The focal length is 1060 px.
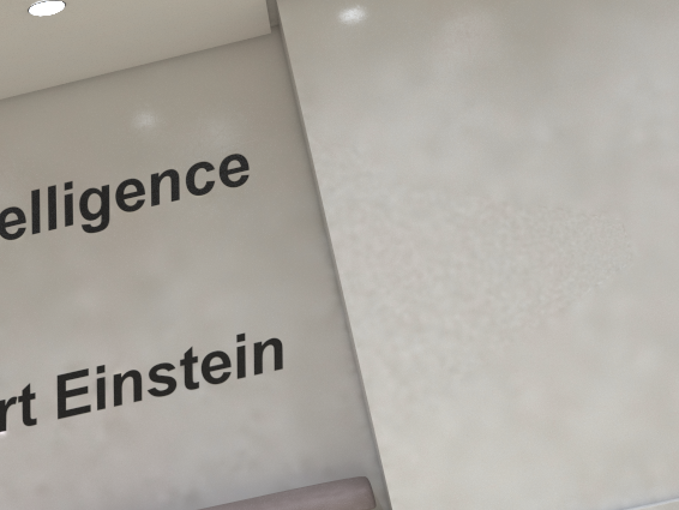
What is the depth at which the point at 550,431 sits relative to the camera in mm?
6257

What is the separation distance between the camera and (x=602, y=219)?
6.32 metres

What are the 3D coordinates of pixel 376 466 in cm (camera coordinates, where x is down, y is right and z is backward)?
(141, 24, -707)

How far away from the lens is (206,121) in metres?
7.16

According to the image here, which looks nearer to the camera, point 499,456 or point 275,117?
point 499,456

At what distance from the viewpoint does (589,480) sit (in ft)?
20.5

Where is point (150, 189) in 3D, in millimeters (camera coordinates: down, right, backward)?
(-446, -1273, -7127)

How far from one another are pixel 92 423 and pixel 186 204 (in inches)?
63.3

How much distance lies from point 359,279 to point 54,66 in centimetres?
234

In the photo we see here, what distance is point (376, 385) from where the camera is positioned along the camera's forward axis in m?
6.25

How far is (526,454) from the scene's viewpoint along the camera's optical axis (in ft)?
20.5

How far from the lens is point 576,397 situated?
6272mm

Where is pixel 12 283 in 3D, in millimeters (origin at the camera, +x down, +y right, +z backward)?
(192, -2218, -7076)

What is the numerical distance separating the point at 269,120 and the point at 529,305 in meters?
2.16

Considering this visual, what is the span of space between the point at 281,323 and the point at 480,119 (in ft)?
6.21

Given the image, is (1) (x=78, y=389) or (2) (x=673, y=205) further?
(1) (x=78, y=389)

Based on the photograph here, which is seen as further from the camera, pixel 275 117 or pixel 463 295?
pixel 275 117

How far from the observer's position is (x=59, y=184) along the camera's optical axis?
7115mm

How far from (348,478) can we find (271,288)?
4.43ft

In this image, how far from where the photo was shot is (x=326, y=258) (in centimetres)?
713

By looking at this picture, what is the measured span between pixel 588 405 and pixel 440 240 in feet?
4.19
